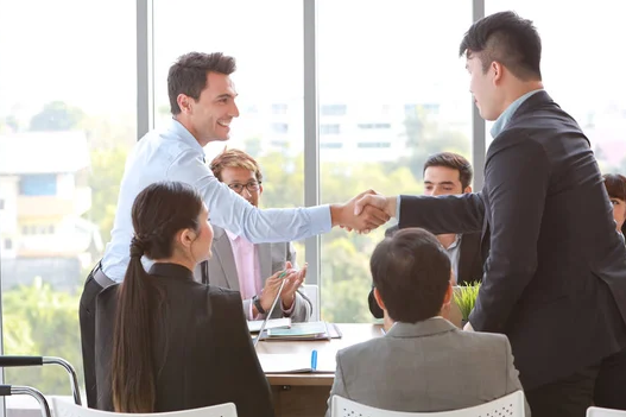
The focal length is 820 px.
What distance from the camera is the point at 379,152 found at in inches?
168

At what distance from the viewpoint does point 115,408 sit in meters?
1.94

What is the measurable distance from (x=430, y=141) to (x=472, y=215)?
167 cm

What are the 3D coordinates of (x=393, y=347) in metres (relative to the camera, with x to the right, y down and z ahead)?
(0.17, 0.30, 1.73)

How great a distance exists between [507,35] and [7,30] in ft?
10.8

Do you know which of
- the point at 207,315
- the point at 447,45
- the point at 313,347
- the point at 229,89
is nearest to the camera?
the point at 207,315

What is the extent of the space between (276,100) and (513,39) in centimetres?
234

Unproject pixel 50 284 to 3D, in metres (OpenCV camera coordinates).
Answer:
(-1.44, 0.42, 4.51)

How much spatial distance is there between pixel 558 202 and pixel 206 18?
110 inches

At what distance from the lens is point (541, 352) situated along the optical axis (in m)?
1.94

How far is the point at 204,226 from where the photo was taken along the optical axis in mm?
2120

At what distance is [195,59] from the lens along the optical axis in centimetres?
314

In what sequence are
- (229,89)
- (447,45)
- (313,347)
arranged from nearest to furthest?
(313,347) < (229,89) < (447,45)

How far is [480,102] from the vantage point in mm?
2166

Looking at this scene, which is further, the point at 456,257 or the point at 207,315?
the point at 456,257

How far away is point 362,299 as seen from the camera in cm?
434

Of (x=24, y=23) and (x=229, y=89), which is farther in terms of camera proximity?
(x=24, y=23)

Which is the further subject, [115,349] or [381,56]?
[381,56]

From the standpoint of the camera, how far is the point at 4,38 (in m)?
4.50

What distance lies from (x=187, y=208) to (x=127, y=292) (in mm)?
272

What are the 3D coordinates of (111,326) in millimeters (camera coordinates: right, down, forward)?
(-524, 305, 2126)

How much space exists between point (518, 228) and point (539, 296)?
19cm

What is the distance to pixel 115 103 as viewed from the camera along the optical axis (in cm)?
442
